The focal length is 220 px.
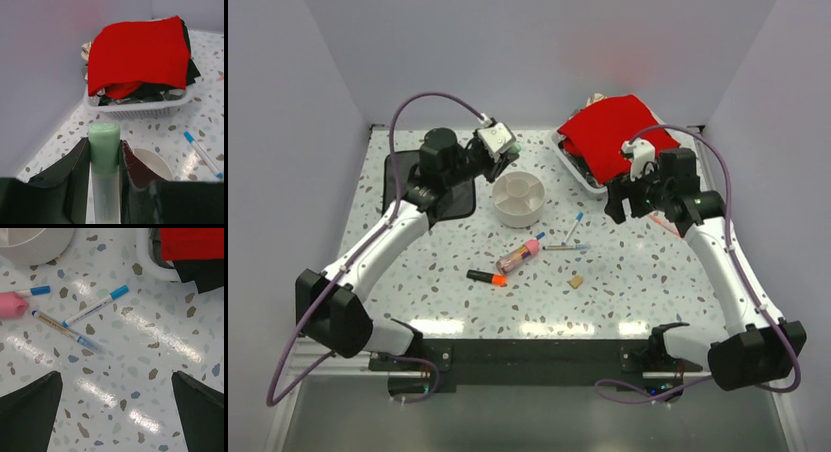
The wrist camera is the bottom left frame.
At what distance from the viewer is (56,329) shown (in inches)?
14.23

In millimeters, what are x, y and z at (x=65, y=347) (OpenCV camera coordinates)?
(-79, 13, 370)

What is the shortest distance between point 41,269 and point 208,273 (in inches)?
10.75

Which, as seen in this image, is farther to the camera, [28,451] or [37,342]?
[37,342]

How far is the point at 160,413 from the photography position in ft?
1.16

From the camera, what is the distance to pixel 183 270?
0.24m

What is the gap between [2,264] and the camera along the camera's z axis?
0.39m

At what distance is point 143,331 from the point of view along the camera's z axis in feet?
1.18

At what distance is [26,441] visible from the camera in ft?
0.30

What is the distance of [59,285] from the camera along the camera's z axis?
374mm

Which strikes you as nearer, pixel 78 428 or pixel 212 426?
pixel 212 426

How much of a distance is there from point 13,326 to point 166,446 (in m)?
0.33

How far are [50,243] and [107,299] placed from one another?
11.5 centimetres

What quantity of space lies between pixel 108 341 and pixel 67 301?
0.319 ft

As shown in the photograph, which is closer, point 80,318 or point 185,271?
point 185,271

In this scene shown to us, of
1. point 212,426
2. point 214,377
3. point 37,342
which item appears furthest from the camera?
point 37,342

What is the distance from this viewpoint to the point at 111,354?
363 millimetres

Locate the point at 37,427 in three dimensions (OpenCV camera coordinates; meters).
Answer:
(-0.036, 0.042, 0.104)

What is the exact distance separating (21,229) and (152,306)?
0.23 meters

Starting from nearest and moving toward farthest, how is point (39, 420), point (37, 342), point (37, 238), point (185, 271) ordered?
point (39, 420)
point (185, 271)
point (37, 238)
point (37, 342)

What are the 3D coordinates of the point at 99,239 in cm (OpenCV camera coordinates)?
(-2.1, -16.8, 37.0)

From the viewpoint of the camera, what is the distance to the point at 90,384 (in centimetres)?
36.5

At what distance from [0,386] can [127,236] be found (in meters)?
0.34
